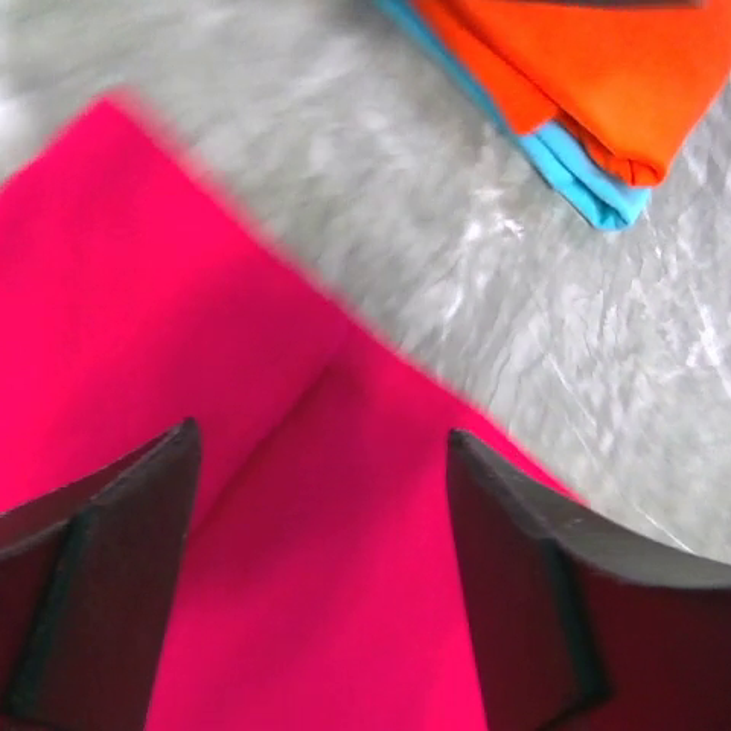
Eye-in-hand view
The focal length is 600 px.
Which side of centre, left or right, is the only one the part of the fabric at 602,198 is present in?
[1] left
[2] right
[2] right

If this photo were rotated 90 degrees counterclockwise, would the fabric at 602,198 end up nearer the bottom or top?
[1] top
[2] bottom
[1] top

